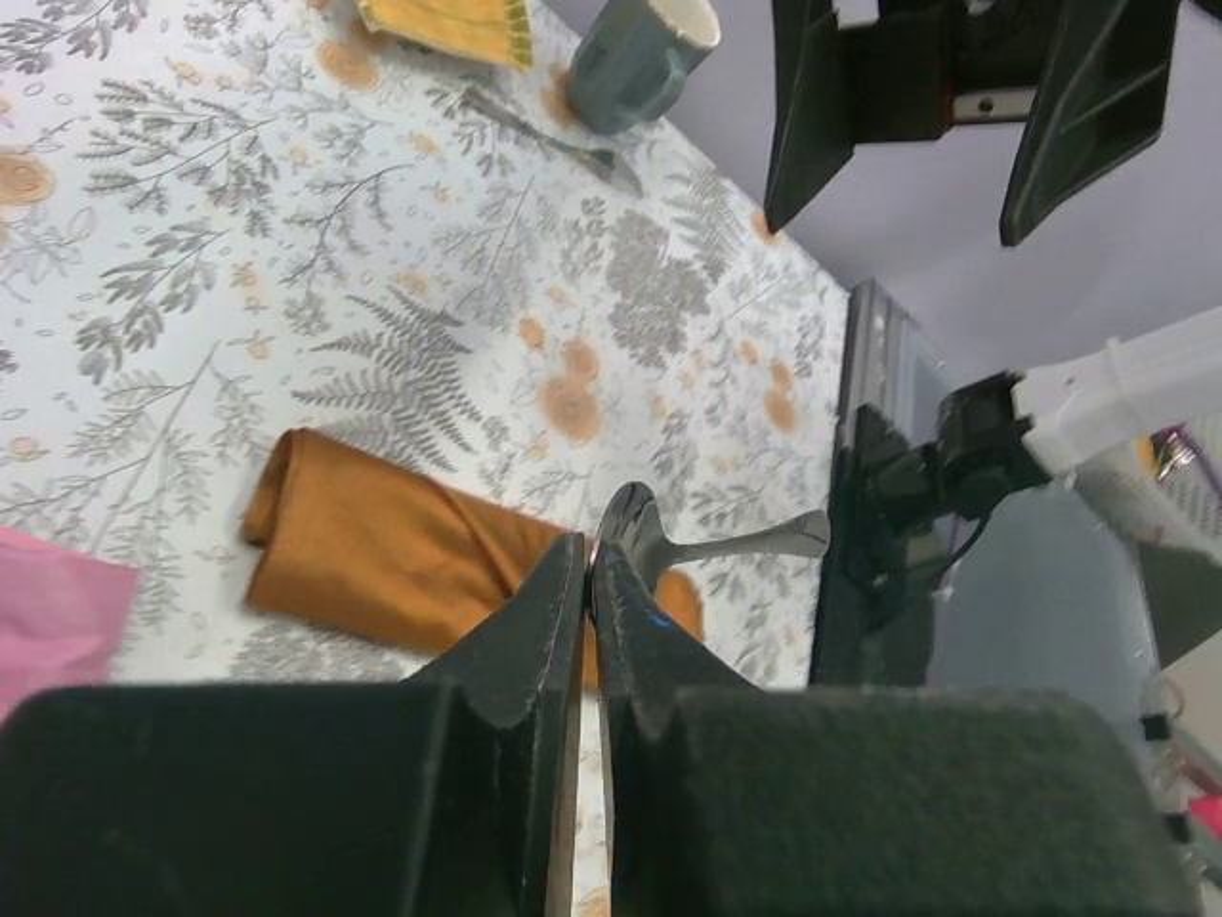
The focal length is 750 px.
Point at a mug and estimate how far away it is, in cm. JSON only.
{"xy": [642, 46], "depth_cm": 54.2}
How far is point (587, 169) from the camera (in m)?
0.592
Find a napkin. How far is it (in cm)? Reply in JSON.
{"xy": [384, 554], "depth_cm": 34.1}
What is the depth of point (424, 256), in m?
0.455
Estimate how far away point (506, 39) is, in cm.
54.5
